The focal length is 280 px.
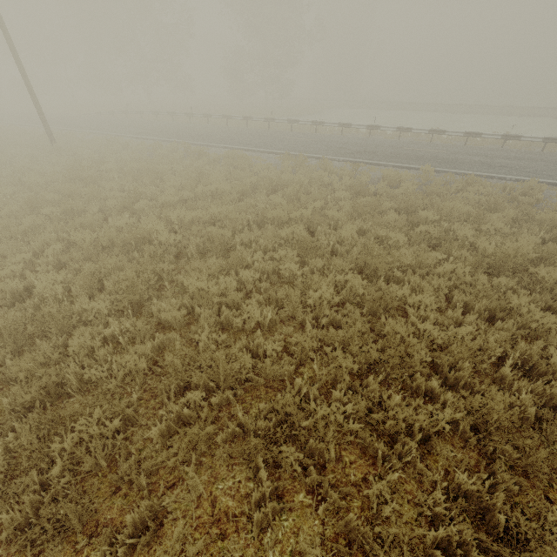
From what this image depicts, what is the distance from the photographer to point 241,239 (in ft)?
23.5

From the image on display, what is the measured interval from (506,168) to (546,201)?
12.2ft

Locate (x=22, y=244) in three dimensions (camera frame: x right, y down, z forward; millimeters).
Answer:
(-6054, -812, 6578)

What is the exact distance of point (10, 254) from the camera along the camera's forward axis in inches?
259

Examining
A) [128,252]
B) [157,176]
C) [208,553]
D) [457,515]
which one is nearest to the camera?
[208,553]

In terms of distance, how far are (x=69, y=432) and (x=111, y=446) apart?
26.8 inches

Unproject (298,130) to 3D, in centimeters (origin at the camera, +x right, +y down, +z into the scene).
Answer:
(161, -1162, 2194)

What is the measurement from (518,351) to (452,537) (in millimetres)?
2625

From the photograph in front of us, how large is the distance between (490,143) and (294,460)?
79.3 ft

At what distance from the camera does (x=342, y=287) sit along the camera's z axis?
575 centimetres

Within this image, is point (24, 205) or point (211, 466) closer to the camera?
point (211, 466)

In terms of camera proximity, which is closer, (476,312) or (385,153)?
(476,312)

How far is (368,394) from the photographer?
377 cm

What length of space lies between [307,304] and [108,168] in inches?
447

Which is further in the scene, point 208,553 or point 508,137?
point 508,137

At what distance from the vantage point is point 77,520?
8.75 ft

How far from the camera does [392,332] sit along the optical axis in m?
4.28

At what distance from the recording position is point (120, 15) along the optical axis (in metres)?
33.4

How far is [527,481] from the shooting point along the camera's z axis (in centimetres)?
310

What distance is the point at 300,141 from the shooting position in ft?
57.3

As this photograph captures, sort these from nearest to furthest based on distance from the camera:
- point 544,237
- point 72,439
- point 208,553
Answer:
1. point 208,553
2. point 72,439
3. point 544,237
